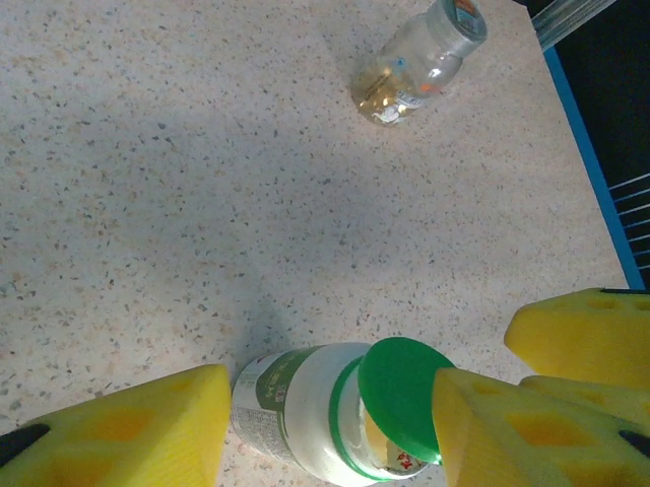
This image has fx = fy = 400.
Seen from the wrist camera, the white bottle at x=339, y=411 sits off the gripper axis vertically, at 0.032 m down.
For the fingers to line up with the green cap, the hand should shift 0.021 m right.
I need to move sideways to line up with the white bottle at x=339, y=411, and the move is 0.003 m right.
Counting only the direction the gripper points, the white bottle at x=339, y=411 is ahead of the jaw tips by 0.020 m.
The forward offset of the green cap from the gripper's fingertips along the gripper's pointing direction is 0.024 m.
